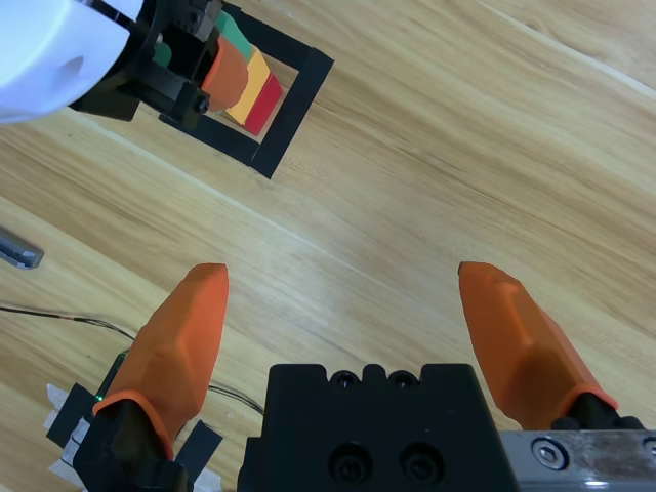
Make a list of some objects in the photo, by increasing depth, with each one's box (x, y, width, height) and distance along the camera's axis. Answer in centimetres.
yellow block: [227, 46, 44, 79]; 24.7 cm
red block: [243, 73, 40, 62]; 28.4 cm
black tape square: [160, 4, 174, 174]; 30.4 cm

